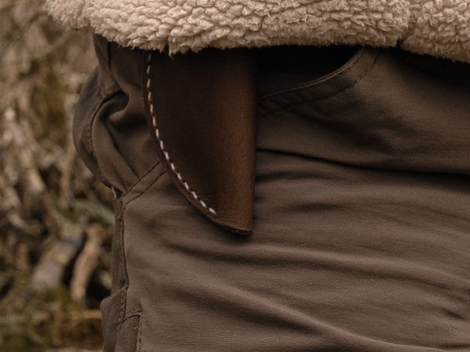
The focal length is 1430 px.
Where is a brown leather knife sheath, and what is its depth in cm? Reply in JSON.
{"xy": [206, 129], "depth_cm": 53.2}
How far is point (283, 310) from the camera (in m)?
0.52
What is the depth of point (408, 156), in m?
0.53
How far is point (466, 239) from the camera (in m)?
0.53
